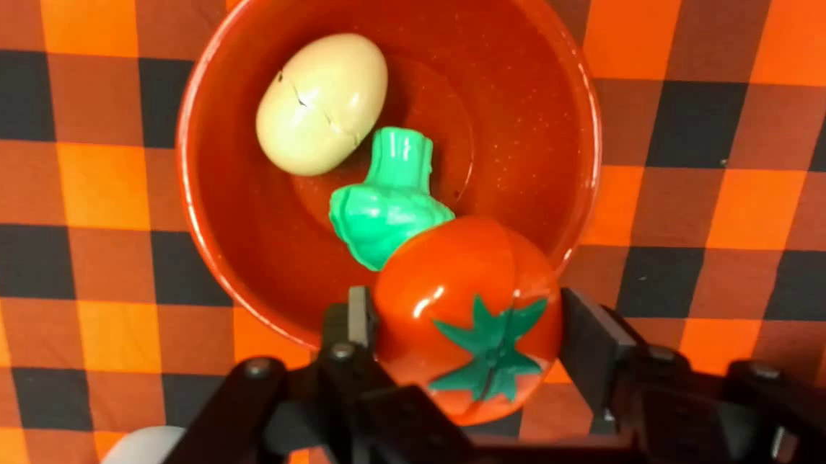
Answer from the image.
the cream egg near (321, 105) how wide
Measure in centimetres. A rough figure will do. 4 centimetres
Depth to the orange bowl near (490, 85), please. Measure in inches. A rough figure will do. 9 inches
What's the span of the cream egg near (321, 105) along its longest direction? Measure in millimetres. 64 millimetres
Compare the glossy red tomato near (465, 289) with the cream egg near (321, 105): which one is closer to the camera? the glossy red tomato
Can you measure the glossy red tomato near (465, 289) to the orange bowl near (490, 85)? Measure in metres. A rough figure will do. 0.13 metres
